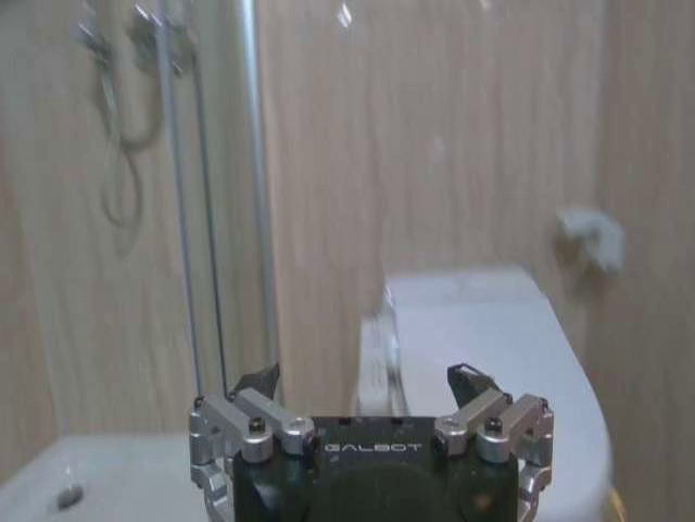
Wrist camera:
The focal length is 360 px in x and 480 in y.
> What's the camera depth reading for the surface at (257, 325)? Reply in plain English.
It's about 117.8 cm away.
> What distance is the surface at (601, 165) from the camera at? Reply in plain English.
The surface at (601, 165) sits about 106.2 cm away.
> Estimate the camera's range to the surface at (333, 358). Reply in plain English.
The surface at (333, 358) sits about 122.3 cm away.
